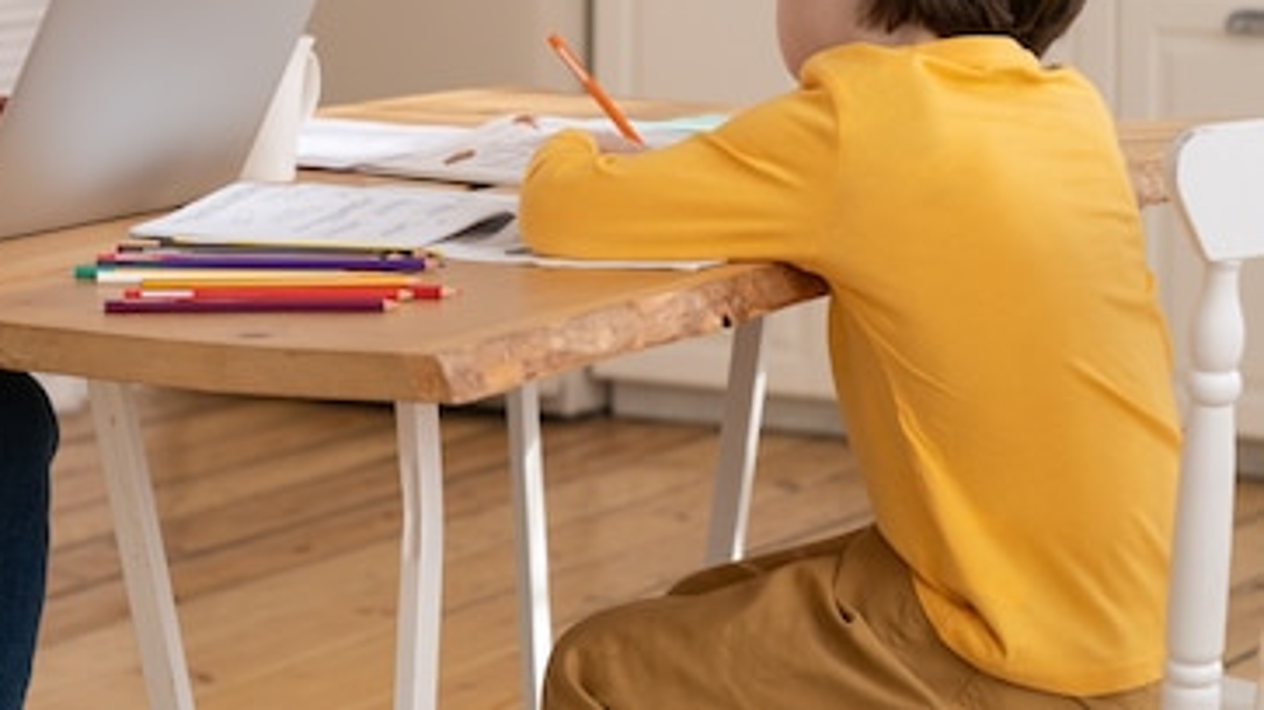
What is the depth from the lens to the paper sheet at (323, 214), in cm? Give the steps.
Edge pixels: (166, 214), (512, 214)
Physical size across the line of sight ≈ 21.7 cm
Size in pixels = 512 - 166 = 346 px
Focal length ≈ 5320 px
Distance = focal length * physical size / size in pixels = 5320 * 21.7 / 346 = 333.7 cm
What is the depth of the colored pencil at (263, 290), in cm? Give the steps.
Edge pixels: (125, 292), (448, 292)
Physical size across the line of sight ≈ 17.7 cm
Size in pixels = 448 - 125 = 323 px
Distance = focal length * physical size / size in pixels = 5320 * 17.7 / 323 = 291.5 cm
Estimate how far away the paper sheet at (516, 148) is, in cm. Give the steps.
Edge pixels: (360, 169), (726, 117)
Physical size across the line of sight ≈ 27.0 cm
Size in pixels = sqrt((726 - 360)^2 + (169 - 117)^2) = 370 px
Distance = focal length * physical size / size in pixels = 5320 * 27.0 / 370 = 388.2 cm
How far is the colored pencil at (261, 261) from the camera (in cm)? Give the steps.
Edge pixels: (99, 257), (427, 261)
Physical size across the line of sight ≈ 18.9 cm
Size in pixels = sqrt((427 - 99)^2 + (261 - 257)^2) = 328 px
Distance = focal length * physical size / size in pixels = 5320 * 18.9 / 328 = 306.5 cm
